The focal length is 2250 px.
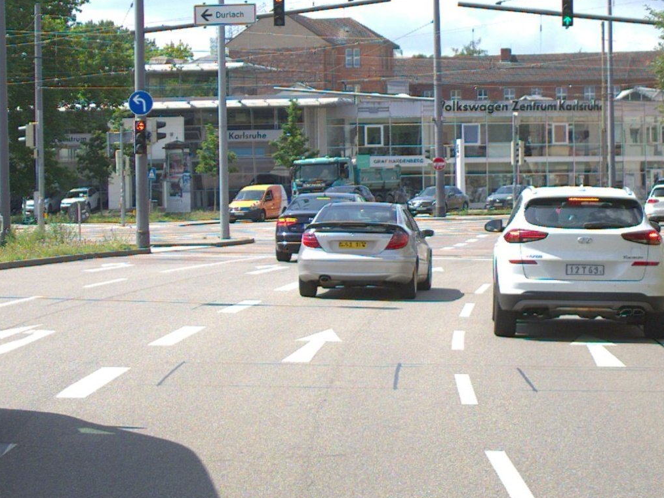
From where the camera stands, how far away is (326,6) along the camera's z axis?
53895 millimetres

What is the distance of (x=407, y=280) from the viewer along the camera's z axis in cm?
3205

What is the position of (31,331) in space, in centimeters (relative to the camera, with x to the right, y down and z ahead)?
(-322, 89, 2397)

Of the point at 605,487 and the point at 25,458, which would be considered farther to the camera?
the point at 25,458

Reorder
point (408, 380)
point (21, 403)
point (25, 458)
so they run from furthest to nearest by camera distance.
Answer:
point (408, 380) > point (21, 403) > point (25, 458)

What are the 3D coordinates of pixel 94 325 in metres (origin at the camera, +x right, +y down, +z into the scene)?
(-2.67, 0.86, 25.20)

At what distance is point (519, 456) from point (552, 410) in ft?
9.71

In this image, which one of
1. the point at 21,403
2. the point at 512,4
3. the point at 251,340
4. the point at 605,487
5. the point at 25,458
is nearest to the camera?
the point at 605,487

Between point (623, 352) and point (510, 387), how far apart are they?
431 centimetres

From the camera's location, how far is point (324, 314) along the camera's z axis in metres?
27.6

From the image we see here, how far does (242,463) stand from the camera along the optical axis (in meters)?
12.8

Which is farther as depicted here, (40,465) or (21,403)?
(21,403)

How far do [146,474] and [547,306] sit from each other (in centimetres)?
1171

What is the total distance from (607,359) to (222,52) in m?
33.6

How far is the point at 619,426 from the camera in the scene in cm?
1516

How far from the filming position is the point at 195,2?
54.2 meters

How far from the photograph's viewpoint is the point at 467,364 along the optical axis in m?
20.5

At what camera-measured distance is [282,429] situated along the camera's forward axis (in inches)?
581

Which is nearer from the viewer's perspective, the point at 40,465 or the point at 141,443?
the point at 40,465

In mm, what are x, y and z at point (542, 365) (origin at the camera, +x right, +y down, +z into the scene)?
(1909, 1051, 20511)

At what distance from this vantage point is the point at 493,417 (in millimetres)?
15663

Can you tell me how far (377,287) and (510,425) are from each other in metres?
19.4

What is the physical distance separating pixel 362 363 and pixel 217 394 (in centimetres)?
368
